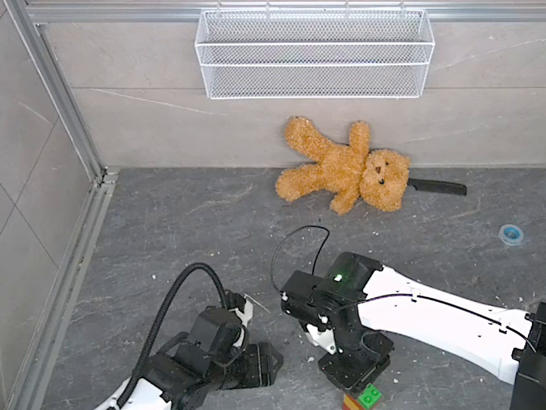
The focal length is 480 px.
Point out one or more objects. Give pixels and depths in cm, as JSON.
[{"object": "black comb", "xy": [457, 188], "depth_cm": 119.9}, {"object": "brown teddy bear", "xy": [354, 174], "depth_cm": 113.6}, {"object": "blue tape roll", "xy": [510, 234], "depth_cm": 110.1}, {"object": "white wire mesh basket", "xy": [398, 56], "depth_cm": 90.8}]
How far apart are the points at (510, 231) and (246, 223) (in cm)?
60.5
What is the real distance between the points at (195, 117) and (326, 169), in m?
0.332
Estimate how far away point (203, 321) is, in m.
0.658
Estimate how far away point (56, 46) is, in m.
1.009
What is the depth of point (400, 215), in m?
1.140
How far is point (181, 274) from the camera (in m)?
0.674
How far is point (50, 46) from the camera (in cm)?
100.2
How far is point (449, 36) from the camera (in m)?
0.993
